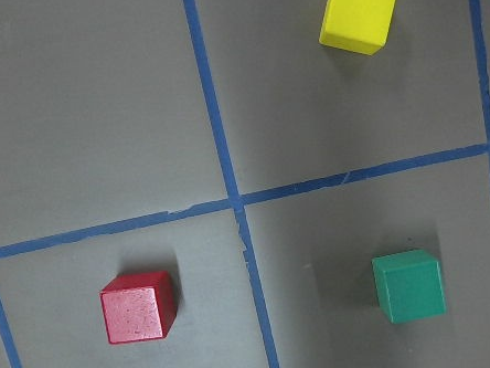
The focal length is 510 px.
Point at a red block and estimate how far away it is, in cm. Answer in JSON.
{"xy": [139, 304], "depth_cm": 43.7}
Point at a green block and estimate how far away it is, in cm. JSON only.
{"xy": [408, 280], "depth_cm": 44.5}
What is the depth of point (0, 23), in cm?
44.1
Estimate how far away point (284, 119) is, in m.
0.47
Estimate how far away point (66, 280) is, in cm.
48.4
